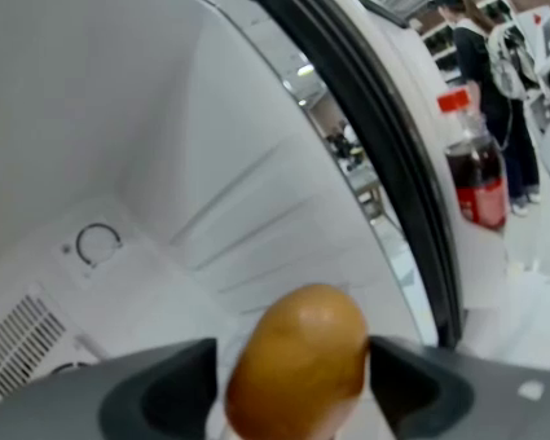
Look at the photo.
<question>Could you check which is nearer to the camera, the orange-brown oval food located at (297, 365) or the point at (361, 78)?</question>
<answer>That's the orange-brown oval food located at (297, 365).</answer>
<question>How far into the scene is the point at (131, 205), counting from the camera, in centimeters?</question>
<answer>Estimated at 19.1 cm.</answer>
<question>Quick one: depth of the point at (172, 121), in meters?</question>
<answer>It's about 0.135 m away.</answer>
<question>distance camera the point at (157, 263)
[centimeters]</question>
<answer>I'd estimate 20.0 cm.</answer>
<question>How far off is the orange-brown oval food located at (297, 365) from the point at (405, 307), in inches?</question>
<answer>I get 6.0 in.</answer>
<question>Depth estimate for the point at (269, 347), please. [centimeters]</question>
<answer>Approximately 6.6 cm.</answer>
